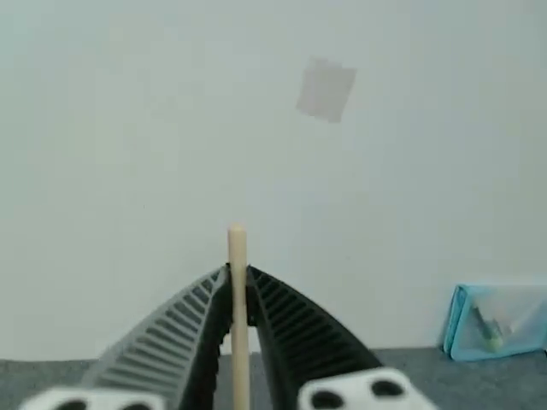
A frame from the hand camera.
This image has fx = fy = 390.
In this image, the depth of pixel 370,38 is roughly 0.40 m.
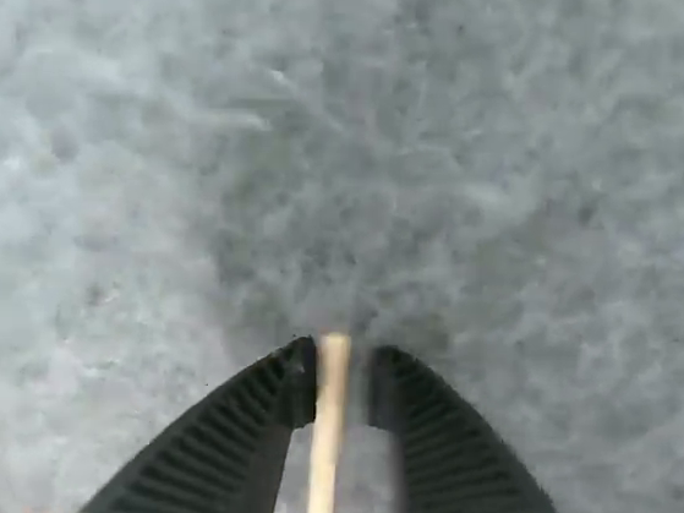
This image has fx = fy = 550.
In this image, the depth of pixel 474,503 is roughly 0.08 m.
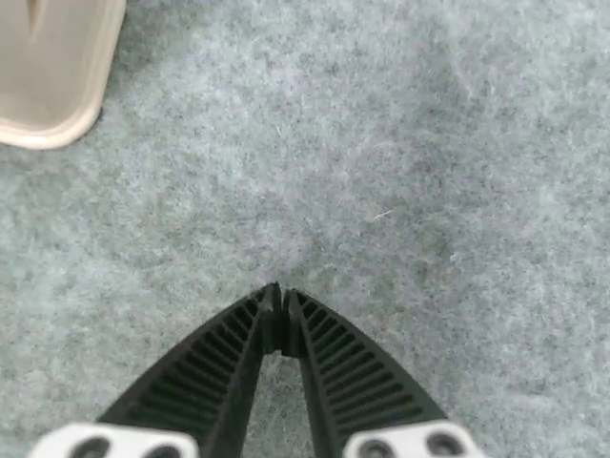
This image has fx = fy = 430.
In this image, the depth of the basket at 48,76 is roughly 0.12 m.
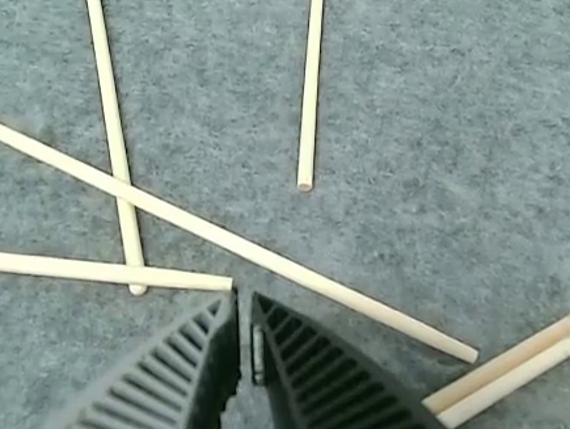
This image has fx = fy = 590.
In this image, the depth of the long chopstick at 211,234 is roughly 0.20 m.
